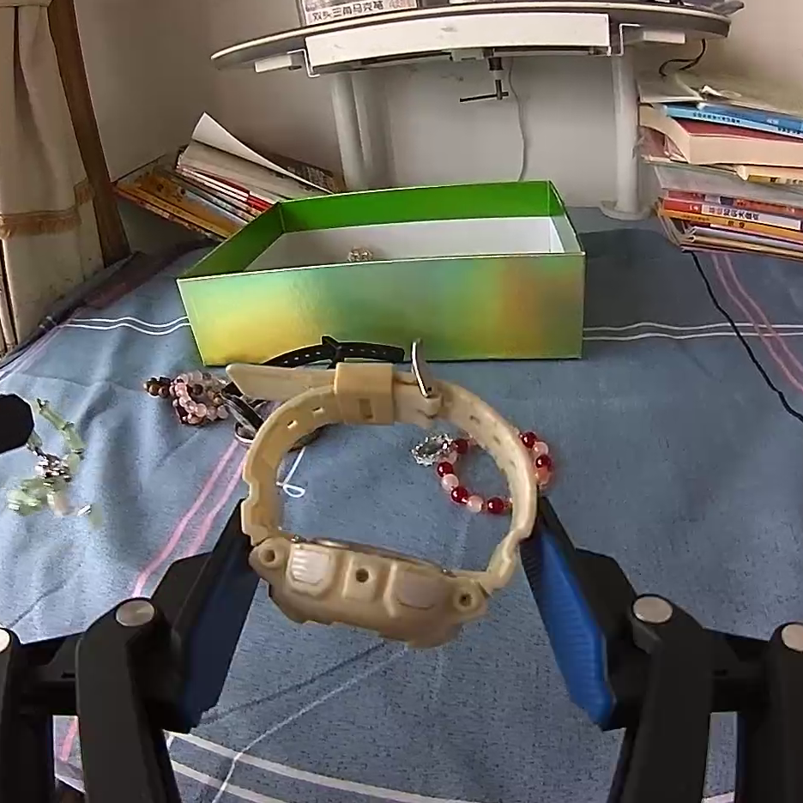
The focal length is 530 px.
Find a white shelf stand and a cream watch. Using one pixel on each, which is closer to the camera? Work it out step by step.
White shelf stand: pixel (478, 31), depth ≈ 34.4 cm
Cream watch: pixel (411, 600), depth ≈ 8.9 cm
Depths: 8.9 < 34.4
Closer to the camera: cream watch
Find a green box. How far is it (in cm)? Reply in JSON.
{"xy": [478, 271], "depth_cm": 31.0}
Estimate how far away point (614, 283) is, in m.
0.421
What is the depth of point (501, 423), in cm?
11.6
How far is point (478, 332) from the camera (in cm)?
33.3
